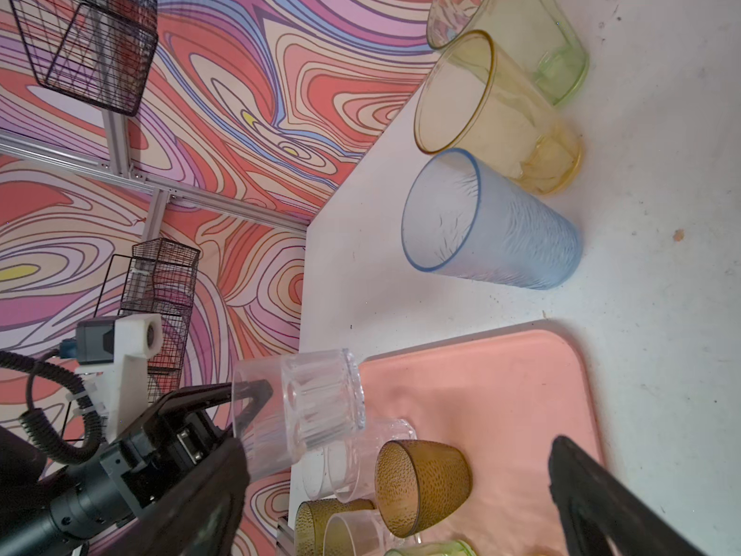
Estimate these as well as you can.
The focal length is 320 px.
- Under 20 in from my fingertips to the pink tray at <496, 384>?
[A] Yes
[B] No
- [A]
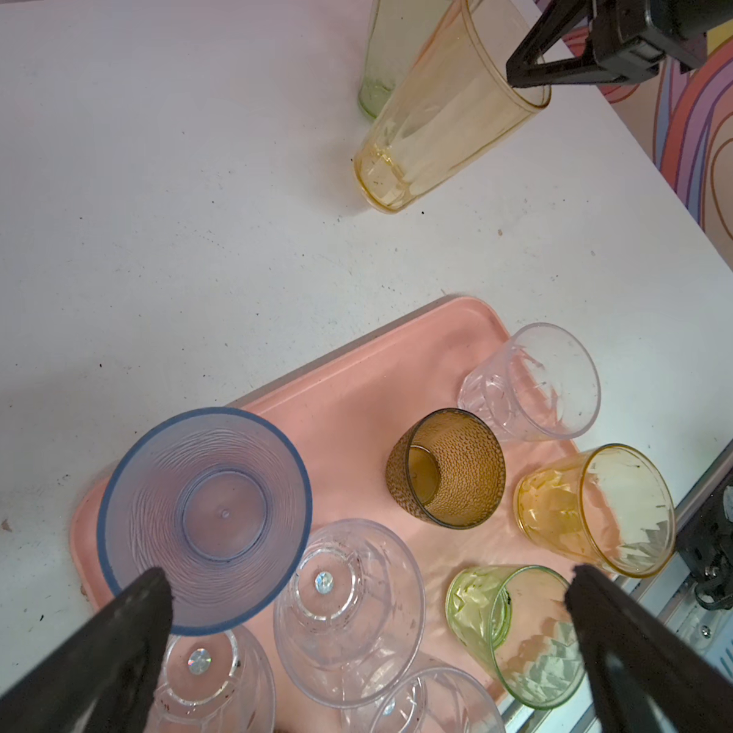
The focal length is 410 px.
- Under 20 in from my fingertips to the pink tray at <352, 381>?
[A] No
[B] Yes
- [B]
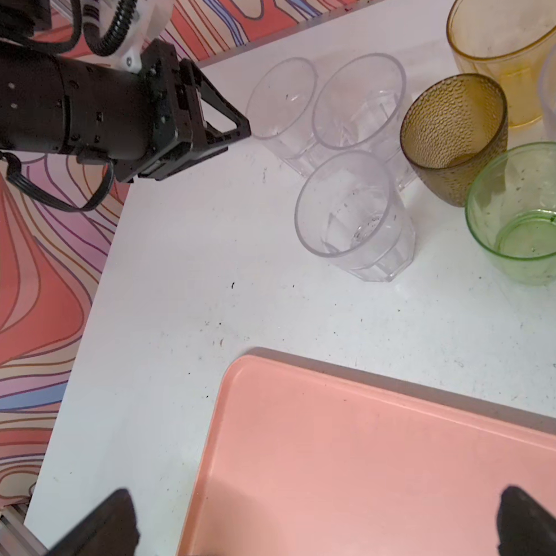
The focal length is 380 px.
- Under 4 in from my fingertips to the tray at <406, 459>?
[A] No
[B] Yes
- [A]
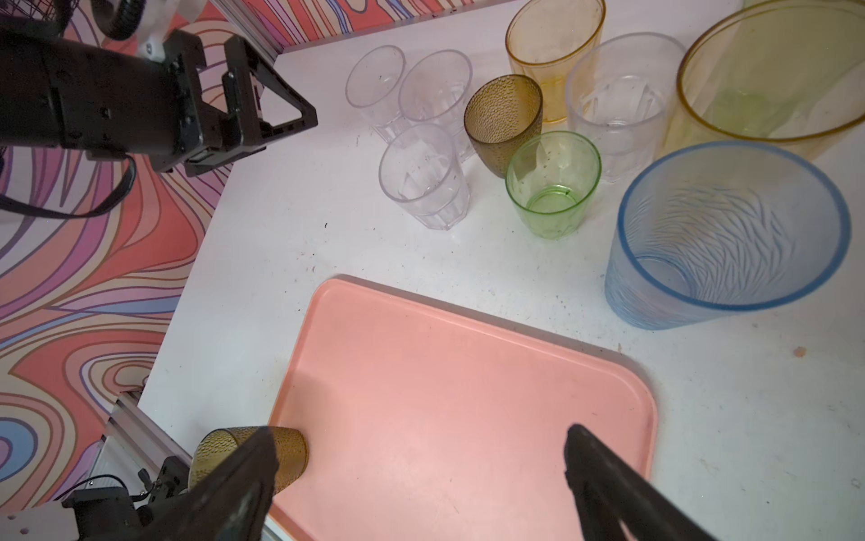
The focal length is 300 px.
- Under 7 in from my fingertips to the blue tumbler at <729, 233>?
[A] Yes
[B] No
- [B]
